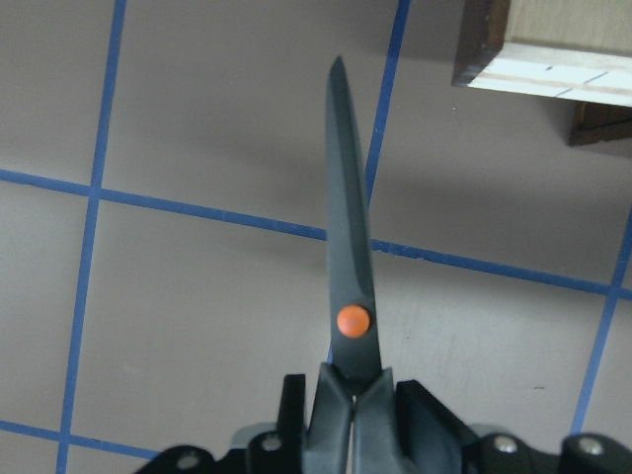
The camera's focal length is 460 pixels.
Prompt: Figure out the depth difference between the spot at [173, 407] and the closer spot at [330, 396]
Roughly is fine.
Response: 30 centimetres.

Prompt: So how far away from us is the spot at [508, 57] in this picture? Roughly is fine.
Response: 23 centimetres.

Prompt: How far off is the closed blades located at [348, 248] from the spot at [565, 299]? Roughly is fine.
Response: 35 centimetres.

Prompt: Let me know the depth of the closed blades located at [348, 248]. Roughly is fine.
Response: 14 centimetres.

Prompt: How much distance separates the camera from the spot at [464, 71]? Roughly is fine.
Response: 27 centimetres.

